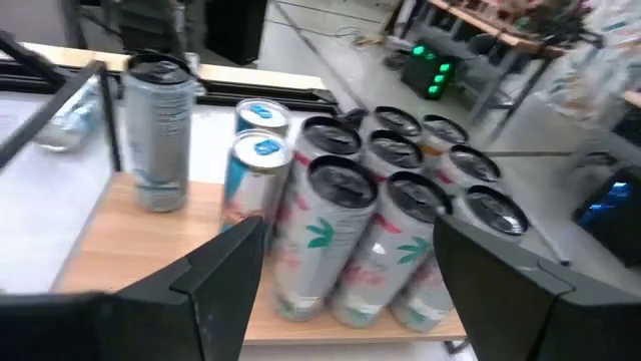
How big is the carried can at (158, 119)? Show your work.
Real size ≈ 15.8 cm
Edge pixels: (158, 54), (158, 211)
Size in the image = 211 - 54 = 157 px
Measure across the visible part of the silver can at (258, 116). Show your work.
Real size ≈ 5.0 cm
Edge pixels: (236, 114), (288, 119)
Size in the image = sqrt((288 - 236)^2 + (119 - 114)^2) = 52 px
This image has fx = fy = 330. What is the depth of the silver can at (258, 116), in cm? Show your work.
Depth = focal length * real size / size in the image = 330 * 5.0 / 52 = 31.7 cm
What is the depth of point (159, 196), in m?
0.33
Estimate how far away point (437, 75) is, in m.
3.11
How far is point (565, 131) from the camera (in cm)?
378.4
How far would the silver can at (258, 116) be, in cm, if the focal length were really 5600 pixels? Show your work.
Depth = focal length * real size / size in the image = 5600 * 5.0 / 52 = 538.5 cm
